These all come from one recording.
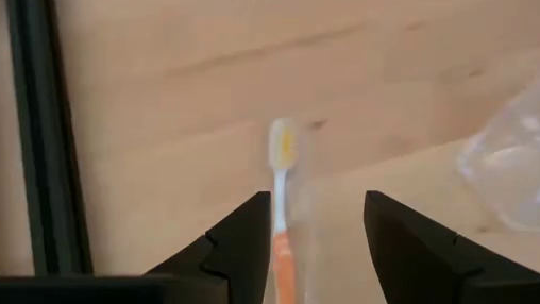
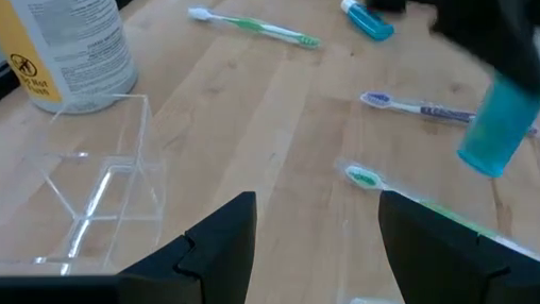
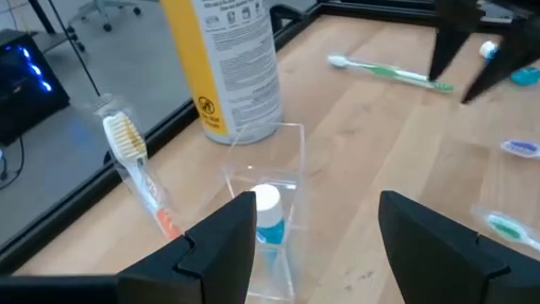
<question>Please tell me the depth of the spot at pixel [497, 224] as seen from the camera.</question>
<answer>0.277 metres</answer>
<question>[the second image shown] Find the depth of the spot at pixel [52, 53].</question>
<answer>0.298 metres</answer>
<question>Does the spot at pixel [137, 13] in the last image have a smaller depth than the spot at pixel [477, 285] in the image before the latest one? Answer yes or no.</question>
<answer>no</answer>
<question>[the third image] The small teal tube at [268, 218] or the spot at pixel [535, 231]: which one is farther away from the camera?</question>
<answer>the spot at pixel [535, 231]</answer>
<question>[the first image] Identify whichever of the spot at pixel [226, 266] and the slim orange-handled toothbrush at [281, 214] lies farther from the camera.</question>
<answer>the slim orange-handled toothbrush at [281, 214]</answer>
